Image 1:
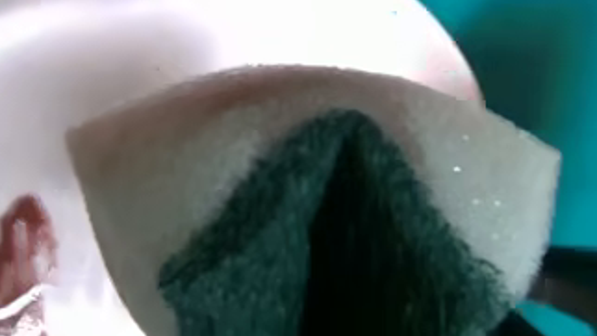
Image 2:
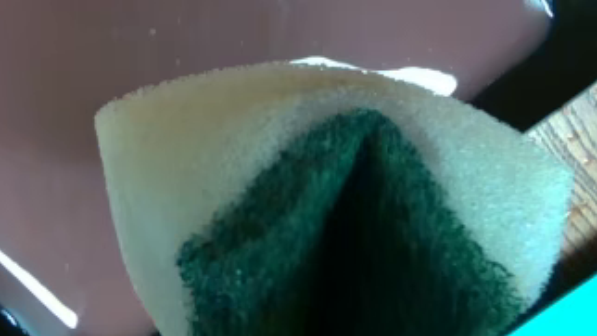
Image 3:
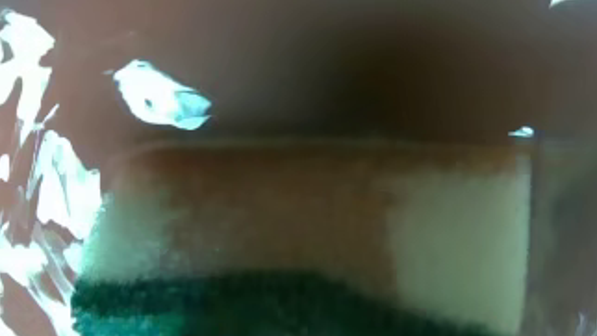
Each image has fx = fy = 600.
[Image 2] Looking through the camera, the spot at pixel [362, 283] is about 0.066 metres away.
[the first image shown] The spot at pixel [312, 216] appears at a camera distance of 0.067 metres.
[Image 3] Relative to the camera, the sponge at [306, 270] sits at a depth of 0.078 metres.
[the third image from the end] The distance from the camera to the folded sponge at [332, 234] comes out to 0.067 metres.
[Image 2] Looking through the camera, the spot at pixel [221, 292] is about 0.060 metres away.
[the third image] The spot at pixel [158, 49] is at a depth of 0.079 metres.
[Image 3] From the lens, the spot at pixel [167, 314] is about 0.081 metres away.
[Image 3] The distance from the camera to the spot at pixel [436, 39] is 0.074 metres.
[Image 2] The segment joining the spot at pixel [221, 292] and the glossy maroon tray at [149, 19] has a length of 0.182 metres.
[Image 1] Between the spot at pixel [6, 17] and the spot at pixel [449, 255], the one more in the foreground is the spot at pixel [449, 255].
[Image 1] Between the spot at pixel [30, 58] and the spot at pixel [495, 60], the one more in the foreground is the spot at pixel [30, 58].
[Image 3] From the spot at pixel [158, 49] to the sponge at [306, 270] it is 0.035 metres.
